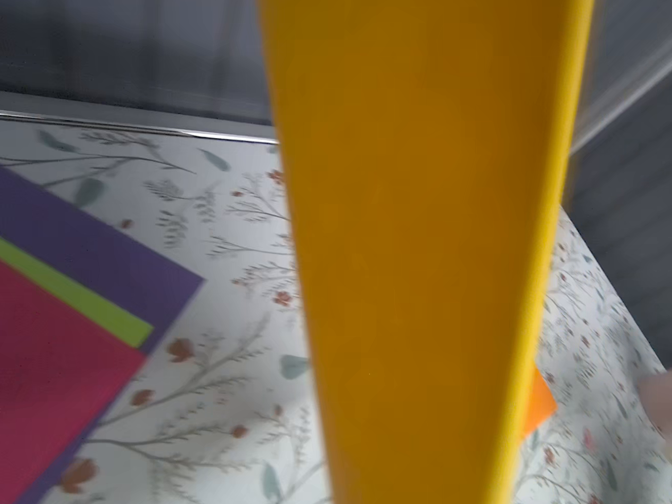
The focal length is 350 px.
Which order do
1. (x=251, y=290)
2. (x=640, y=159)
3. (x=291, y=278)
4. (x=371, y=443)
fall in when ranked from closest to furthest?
(x=371, y=443)
(x=251, y=290)
(x=291, y=278)
(x=640, y=159)

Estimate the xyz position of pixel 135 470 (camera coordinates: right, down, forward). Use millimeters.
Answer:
(-110, 116, 219)

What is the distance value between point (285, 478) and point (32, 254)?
20.9 cm

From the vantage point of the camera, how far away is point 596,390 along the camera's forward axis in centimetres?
42.1

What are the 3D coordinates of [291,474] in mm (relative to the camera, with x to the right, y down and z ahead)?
(-28, 142, 246)

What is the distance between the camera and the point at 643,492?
0.37m

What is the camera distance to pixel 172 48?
32.8 centimetres

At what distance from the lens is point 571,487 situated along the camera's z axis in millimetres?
330

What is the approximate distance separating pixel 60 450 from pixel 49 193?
0.16 m

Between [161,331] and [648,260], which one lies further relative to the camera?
[648,260]

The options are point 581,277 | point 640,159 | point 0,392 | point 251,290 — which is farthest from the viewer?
point 640,159

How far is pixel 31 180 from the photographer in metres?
0.27

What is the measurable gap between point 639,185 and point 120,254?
0.83m

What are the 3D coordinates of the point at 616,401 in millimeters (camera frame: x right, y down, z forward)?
(395, 198, 429)

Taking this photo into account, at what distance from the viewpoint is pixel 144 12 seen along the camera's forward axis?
29.9 cm

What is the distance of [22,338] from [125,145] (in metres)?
0.15

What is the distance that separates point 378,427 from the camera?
89mm

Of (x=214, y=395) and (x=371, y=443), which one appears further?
(x=214, y=395)

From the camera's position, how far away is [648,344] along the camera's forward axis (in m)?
0.55

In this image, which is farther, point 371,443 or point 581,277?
point 581,277

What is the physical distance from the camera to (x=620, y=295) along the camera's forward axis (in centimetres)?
63.9

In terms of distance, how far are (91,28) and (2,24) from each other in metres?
0.05

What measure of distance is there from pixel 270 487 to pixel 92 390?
0.395 ft
